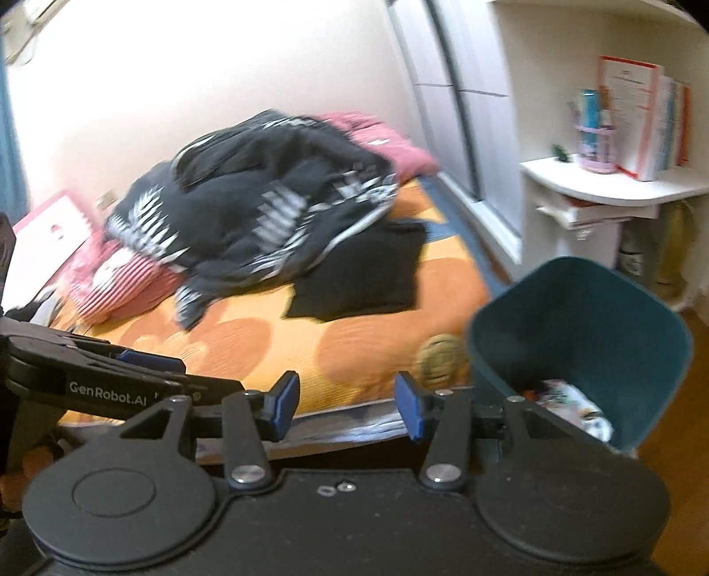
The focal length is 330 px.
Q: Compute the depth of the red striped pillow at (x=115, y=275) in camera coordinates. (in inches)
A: Approx. 26.3 inches.
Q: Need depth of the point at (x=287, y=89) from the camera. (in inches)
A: Approx. 55.3 inches.
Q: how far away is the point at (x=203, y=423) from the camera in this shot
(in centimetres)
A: Approx. 8.3 centimetres.
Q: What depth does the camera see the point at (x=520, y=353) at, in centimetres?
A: Approx. 42.0 centimetres.
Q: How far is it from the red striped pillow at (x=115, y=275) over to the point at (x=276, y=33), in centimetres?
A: Approx. 139.6 centimetres.
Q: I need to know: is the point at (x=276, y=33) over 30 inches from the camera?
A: Yep.
